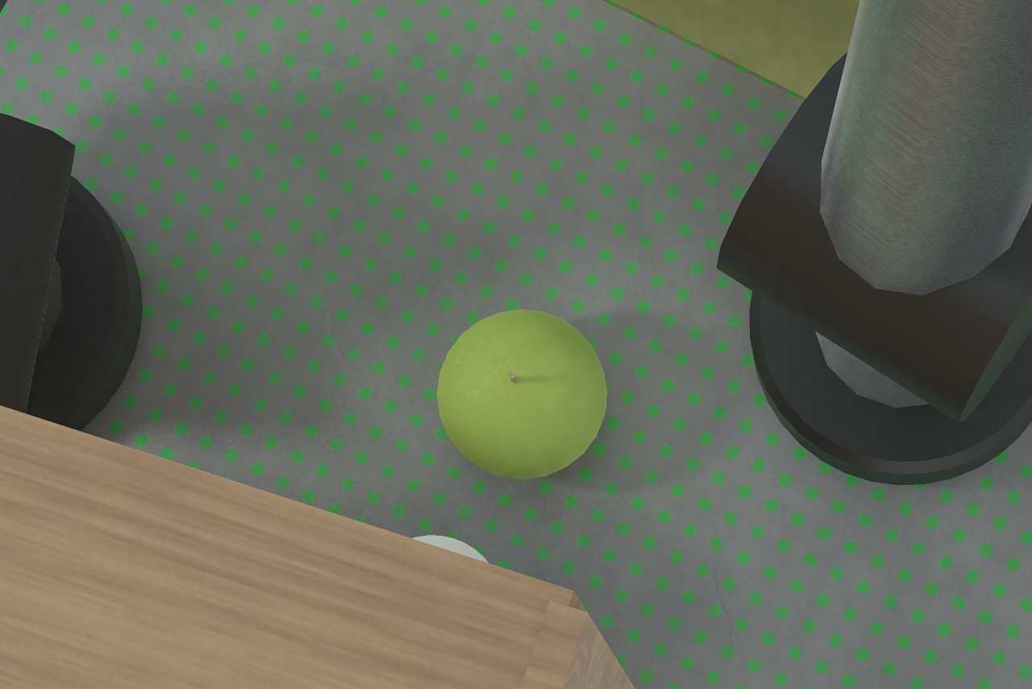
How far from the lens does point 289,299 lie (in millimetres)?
1457

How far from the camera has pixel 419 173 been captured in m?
1.461

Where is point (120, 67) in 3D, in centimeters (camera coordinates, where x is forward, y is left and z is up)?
(148.1, 15.7, 11.0)

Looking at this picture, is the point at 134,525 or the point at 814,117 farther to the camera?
the point at 814,117

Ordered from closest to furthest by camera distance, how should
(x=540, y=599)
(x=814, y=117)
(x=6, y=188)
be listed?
(x=540, y=599), (x=814, y=117), (x=6, y=188)

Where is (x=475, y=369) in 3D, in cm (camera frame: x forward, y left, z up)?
(138.7, 1.5, -0.9)

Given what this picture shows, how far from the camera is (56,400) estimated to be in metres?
1.421

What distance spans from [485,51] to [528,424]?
169mm

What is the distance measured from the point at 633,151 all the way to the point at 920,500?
6.93 inches

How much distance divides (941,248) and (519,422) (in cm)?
25.1

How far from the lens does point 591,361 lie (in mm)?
1397

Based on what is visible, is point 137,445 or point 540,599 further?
point 137,445

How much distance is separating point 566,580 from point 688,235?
142mm

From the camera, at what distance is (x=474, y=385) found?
1.386 m

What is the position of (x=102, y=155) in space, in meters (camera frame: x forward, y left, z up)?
(1.475, 0.163, 0.075)

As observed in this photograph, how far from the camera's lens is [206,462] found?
1.447 m

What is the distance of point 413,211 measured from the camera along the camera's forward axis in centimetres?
145.9

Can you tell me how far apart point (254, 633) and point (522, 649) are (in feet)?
0.188

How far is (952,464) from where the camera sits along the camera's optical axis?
1.388 m

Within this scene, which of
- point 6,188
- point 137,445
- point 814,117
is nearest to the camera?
point 814,117

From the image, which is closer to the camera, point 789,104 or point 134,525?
point 134,525

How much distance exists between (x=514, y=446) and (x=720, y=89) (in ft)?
0.570

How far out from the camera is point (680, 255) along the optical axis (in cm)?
144.5
